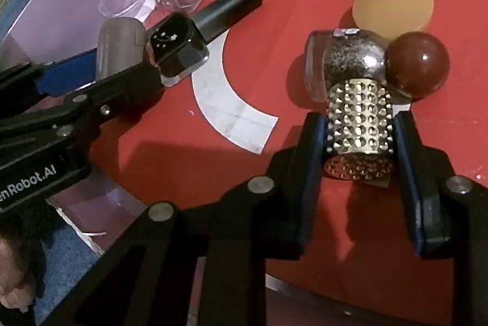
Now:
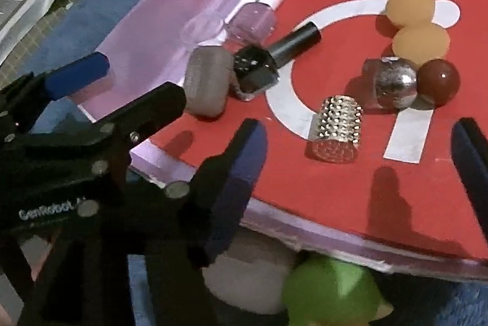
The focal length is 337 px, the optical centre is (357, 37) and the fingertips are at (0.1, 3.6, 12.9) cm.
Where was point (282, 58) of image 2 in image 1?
[212, 29]
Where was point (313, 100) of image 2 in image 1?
[247, 87]
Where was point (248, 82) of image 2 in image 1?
[174, 61]
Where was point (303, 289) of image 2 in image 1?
out of view
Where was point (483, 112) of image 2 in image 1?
[482, 111]
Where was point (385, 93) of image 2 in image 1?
[337, 82]
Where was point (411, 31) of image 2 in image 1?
out of view
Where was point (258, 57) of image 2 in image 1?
[180, 29]
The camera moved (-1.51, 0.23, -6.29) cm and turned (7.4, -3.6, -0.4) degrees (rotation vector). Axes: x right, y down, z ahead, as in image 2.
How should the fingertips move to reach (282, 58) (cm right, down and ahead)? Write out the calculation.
Same point in image 1: (212, 29)
Lens distortion: too large to triangulate
Depth ≈ 24.3 cm
Right of the camera = (x − centre x) × depth ÷ focal length = (282 − 357) × 24.3 ÷ 337 = -5.4 cm
Down from the camera = (y − centre y) × depth ÷ focal length = (58 − 37) × 24.3 ÷ 337 = 1.5 cm
From the fingertips = (right, down, depth) − fingertips = (-5.4, 1.5, 24.3) − (0.1, 3.6, 12.9) = (-5.5, -2.1, 11.4) cm
Is that point where the fingertips would close? no
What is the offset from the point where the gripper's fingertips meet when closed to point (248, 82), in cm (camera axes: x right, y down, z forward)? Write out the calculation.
Same point in image 1: (174, 61)
Lens distortion: too large to triangulate
Depth ≈ 22.6 cm
Right of the camera ≈ -7.6 cm
Down from the camera ≈ 3.2 cm
From the fingertips = (right, down, depth) − fingertips = (-7.6, 3.2, 22.6) − (0.1, 3.6, 12.9) = (-7.7, -0.4, 9.7) cm
Is that point where the fingertips would close? no
